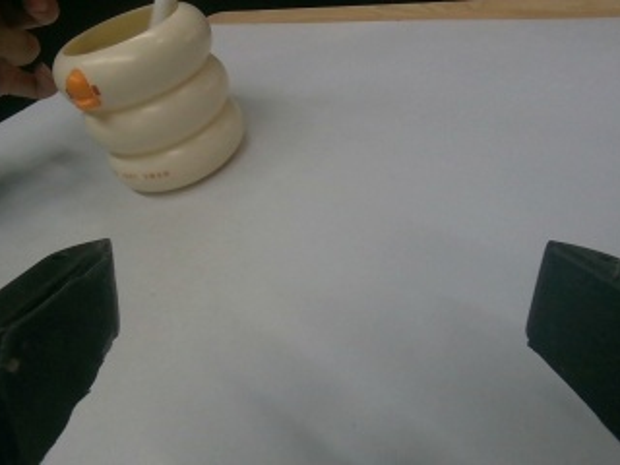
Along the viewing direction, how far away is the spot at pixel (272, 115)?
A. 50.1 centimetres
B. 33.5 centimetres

B

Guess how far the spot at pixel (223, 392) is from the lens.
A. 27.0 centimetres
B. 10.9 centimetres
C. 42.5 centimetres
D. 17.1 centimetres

D

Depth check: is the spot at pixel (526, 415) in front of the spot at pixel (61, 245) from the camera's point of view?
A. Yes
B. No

A

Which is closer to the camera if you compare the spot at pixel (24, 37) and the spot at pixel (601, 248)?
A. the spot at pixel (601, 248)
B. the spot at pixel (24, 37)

A

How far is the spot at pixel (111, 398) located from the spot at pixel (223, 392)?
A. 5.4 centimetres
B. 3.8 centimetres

A

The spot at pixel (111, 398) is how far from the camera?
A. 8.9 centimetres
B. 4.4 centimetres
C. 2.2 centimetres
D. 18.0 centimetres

D

